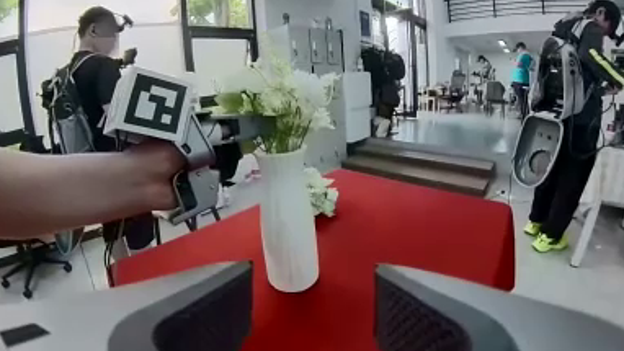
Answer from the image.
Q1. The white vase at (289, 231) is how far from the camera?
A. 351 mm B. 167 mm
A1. A

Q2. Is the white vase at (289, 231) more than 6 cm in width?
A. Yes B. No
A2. A

